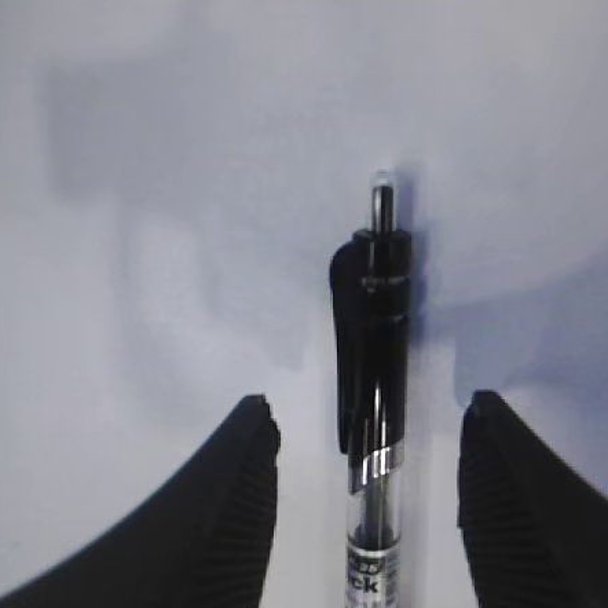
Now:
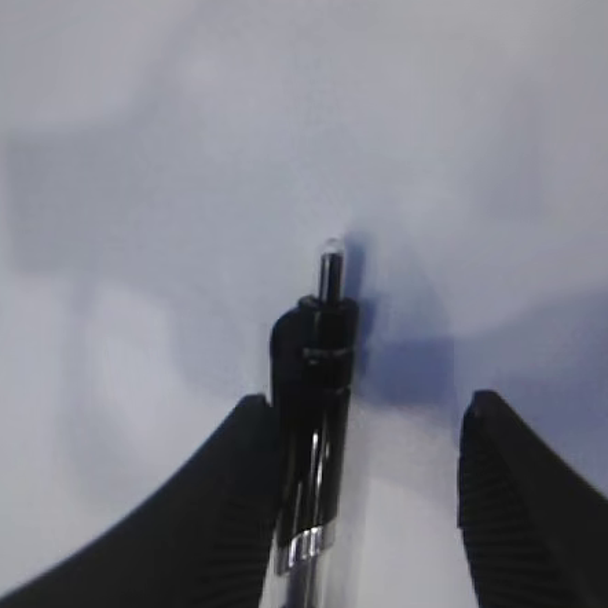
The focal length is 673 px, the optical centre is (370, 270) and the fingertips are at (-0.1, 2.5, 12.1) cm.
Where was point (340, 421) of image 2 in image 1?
[400, 348]
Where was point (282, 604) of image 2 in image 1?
[358, 523]
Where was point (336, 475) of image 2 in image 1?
[399, 399]
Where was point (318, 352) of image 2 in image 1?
[375, 281]
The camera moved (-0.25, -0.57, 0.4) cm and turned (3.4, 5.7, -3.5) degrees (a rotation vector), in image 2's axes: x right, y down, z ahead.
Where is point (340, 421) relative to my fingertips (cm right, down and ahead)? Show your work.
In image 1: (400, 348)
Lens distortion: small
Without the rotation = (400, 348) rotated by (-3.4, -5.7, 3.5) degrees = (327, 389)
Disparity in y = 389 - 421 = -32 px
Pixels from centre = 389 - 270 = 119 px
Depth = (focal length * move down - pixels from centre * move ahead) / disparity = (673 * (-0.57) - 119 * 0.4) / (-32) = (-383.61 - 47.6) / (-32) = -431.21 / (-32) = 13.5 cm
Right of the camera = (x - centre x) * depth / focal length = (340 - 370) * 13.5 / 673 = -0.6 cm
Down from the camera = (y - centre y) * depth / focal length = (421 - 270) * 13.5 / 673 = 3.0 cm
Offset = (right, down, depth) - fingertips = (-0.6, 3.0, 13.5) - (-0.1, 2.5, 12.1) = (-0.5, 0.5, 1.4) cm
Between the fingers? maybe
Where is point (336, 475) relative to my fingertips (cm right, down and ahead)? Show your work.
In image 1: (399, 399)
Lens distortion: small
Without the rotation = (399, 399) rotated by (-3.4, -5.7, 3.5) degrees = (323, 441)
Disparity in y = 441 - 475 = -34 px
Pixels from centre = 441 - 270 = 171 px
Depth = (focal length * move down - pixels from centre * move ahead) / disparity = (673 * (-0.57) - 171 * 0.4) / (-34) = (-383.61 - 68.4) / (-34) = -452.01 / (-34) = 13.3 cm
Right of the camera = (x - centre x) * depth / focal length = (336 - 370) * 13.3 / 673 = -0.7 cm
Down from the camera = (y - centre y) * depth / focal length = (475 - 270) * 13.3 / 673 = 4.1 cm
Offset = (right, down, depth) - fingertips = (-0.7, 4.1, 13.3) - (-0.1, 2.5, 12.1) = (-0.6, 1.6, 1.2) cm
Between the fingers? no
